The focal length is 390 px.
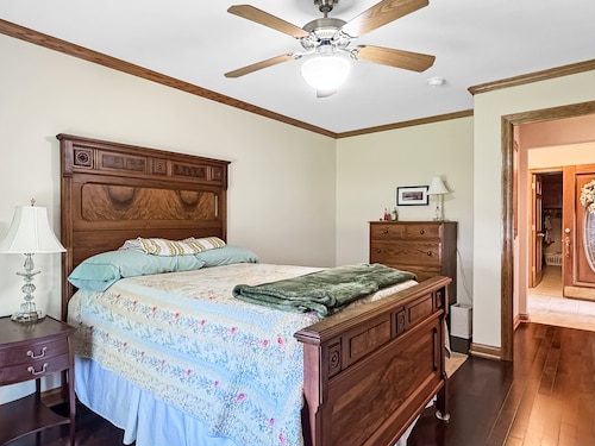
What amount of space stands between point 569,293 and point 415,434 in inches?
226

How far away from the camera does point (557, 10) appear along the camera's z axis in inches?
98.6

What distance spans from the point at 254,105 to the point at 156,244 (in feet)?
6.66

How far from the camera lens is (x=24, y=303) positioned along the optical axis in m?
2.27

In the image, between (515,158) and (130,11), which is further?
(515,158)

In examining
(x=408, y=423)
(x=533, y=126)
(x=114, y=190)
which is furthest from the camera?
(x=533, y=126)

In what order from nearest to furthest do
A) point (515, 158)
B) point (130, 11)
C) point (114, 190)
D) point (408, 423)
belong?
1. point (408, 423)
2. point (130, 11)
3. point (114, 190)
4. point (515, 158)

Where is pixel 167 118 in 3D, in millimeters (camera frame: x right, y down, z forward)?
(-1153, -916, 3456)

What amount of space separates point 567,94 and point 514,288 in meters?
1.90

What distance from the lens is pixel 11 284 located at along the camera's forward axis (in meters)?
2.45

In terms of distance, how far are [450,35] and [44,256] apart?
10.4 ft

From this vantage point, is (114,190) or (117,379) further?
(114,190)

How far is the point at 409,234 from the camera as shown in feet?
14.7

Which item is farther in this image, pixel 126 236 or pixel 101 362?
pixel 126 236

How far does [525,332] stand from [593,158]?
12.5ft

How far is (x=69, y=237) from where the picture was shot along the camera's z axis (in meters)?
2.68

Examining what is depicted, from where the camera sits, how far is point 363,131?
5.41m

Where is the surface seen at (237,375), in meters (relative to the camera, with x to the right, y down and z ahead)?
(-0.25, 0.64, 1.58)

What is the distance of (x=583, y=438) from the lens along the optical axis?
7.40 feet

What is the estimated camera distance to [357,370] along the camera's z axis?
1584 millimetres

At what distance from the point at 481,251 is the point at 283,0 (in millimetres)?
2818

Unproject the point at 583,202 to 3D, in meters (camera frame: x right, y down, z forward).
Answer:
(4.74, -0.32, 6.66)

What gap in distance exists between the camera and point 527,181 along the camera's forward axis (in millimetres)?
5211
